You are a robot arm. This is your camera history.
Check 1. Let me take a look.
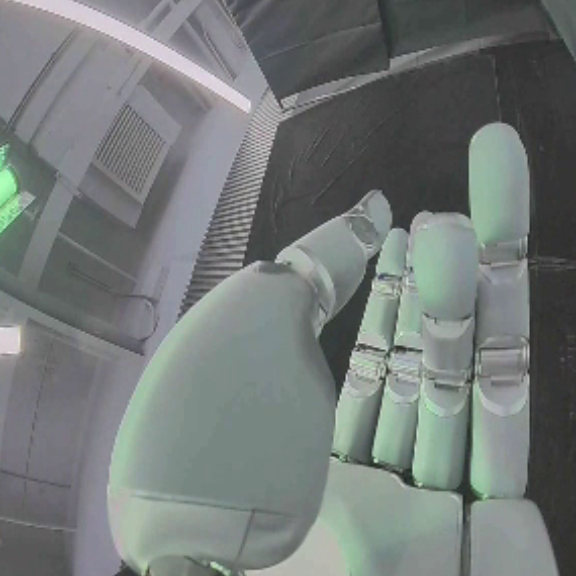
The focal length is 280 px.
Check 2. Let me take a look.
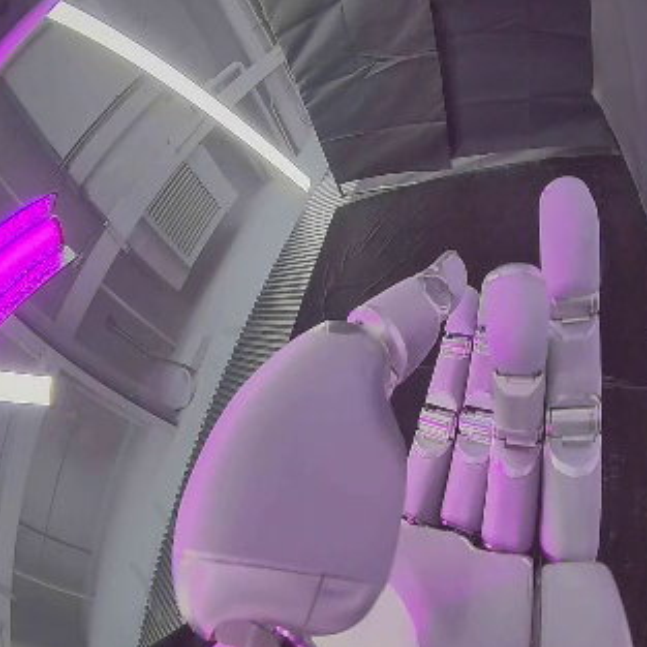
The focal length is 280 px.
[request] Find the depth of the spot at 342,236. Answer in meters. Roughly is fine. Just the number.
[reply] 1.28
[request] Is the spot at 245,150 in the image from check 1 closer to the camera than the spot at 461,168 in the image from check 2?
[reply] No.
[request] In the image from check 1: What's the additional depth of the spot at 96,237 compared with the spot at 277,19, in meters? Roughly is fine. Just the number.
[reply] 0.49
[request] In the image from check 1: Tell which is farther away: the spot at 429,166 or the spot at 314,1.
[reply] spot at 314,1
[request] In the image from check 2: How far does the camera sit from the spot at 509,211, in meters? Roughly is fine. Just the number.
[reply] 0.81
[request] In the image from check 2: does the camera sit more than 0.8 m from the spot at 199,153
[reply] Yes.
